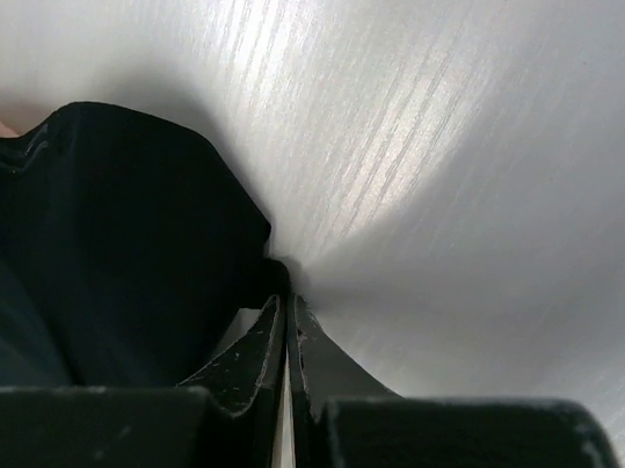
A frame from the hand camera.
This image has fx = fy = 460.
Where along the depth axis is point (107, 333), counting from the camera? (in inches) 5 in.
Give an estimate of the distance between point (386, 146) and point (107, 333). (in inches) 4 in.
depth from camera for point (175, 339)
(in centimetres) 13 cm.
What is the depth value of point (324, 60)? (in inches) 5 in.
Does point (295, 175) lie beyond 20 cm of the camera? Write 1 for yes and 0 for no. 0
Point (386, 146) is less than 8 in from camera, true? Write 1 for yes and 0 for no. 1
